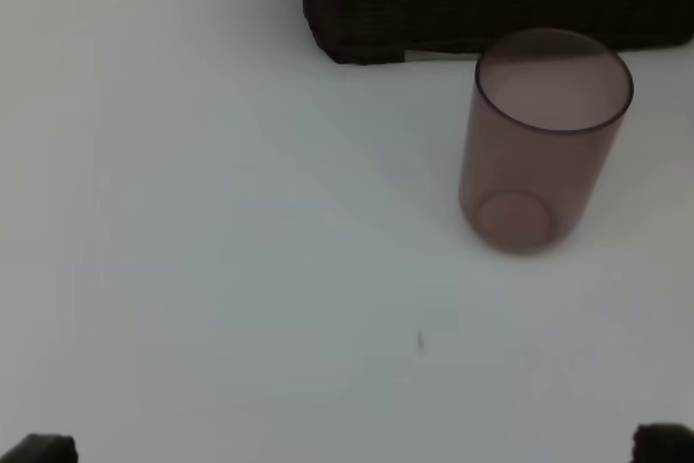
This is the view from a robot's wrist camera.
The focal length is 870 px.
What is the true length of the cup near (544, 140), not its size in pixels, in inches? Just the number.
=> 4.4
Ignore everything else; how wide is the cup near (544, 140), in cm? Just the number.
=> 6.6
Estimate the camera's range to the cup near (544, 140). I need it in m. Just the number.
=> 0.375
